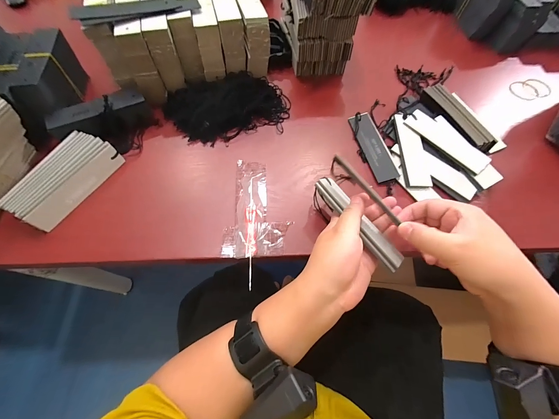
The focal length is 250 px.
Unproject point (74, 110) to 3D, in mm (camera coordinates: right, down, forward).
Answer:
(-288, -139, 351)

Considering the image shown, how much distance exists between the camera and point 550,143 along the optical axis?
1.327 ft

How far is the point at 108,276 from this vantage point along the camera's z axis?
34.95 inches

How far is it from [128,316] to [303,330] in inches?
42.56

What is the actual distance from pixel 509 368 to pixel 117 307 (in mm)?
1196

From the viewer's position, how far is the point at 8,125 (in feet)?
1.041

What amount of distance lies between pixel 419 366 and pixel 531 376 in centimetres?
21.6

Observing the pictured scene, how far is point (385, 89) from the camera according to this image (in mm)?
451

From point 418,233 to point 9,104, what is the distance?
0.495 metres

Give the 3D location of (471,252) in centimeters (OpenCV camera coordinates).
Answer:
(16.1, 3.6, 20.9)

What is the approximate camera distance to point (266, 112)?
40.4 cm

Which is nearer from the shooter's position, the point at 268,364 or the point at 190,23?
the point at 268,364

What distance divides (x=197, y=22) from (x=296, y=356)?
1.428ft

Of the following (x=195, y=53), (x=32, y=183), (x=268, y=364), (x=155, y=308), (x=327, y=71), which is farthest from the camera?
(x=155, y=308)

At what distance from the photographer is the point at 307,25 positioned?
0.376 meters

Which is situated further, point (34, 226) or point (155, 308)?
point (155, 308)

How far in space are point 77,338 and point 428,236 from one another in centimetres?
126.8

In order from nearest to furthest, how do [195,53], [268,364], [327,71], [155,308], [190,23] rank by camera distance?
[268,364] < [190,23] < [195,53] < [327,71] < [155,308]

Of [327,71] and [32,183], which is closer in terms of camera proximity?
[32,183]

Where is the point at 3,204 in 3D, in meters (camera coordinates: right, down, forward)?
(-0.322, -0.006, 0.292)

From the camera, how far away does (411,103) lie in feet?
1.371

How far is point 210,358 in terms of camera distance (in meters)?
0.248

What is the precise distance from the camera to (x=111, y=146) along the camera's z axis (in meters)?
0.339
